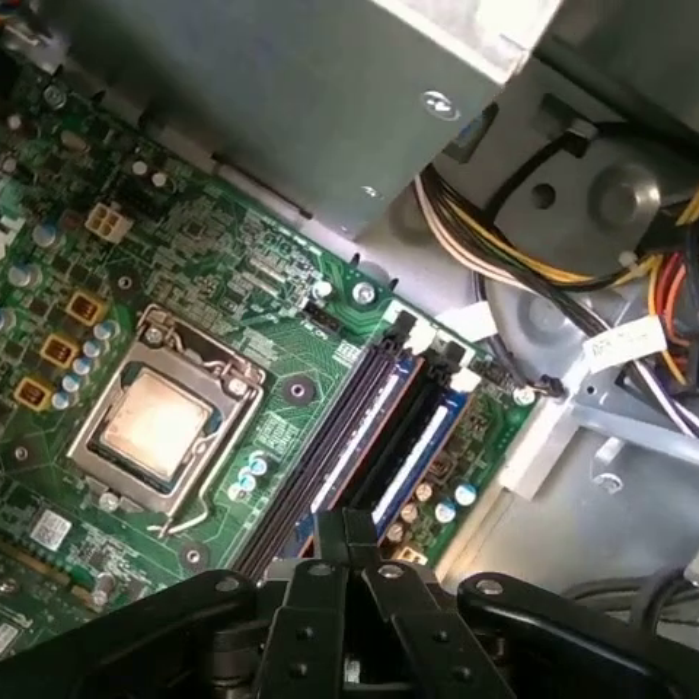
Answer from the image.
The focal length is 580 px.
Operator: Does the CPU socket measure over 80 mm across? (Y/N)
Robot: N
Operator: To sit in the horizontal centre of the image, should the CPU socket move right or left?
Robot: right
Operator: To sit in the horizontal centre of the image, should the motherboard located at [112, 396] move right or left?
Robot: right
